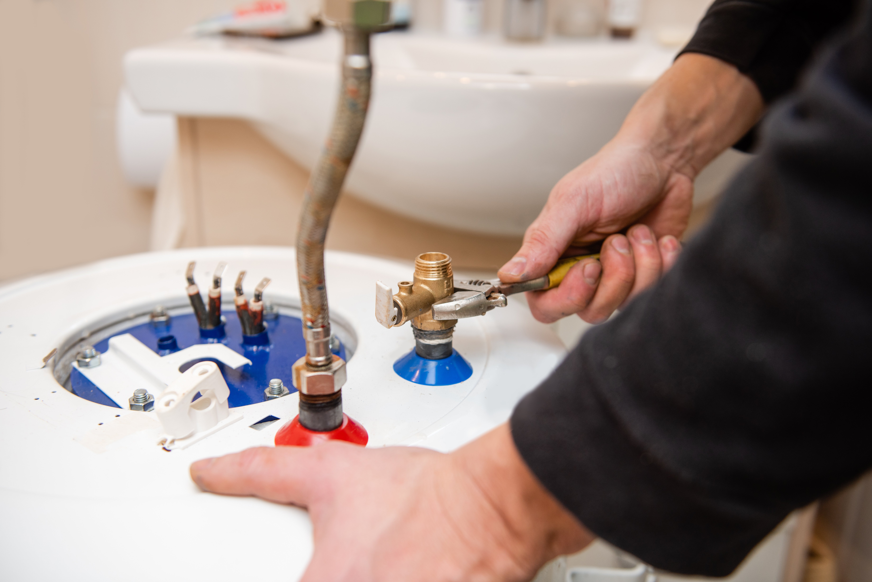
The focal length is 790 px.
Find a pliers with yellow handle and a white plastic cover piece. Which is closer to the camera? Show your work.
Pliers with yellow handle: pixel (499, 291), depth ≈ 51.0 cm
White plastic cover piece: pixel (191, 411), depth ≈ 40.8 cm
Comparison: 40.8 < 51.0
Closer: white plastic cover piece
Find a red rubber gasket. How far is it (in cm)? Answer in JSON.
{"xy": [316, 437], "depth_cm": 39.8}
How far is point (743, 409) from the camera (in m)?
0.278
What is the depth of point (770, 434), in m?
0.277
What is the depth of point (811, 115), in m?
0.263
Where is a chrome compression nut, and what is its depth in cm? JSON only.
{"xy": [319, 377], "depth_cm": 38.2}
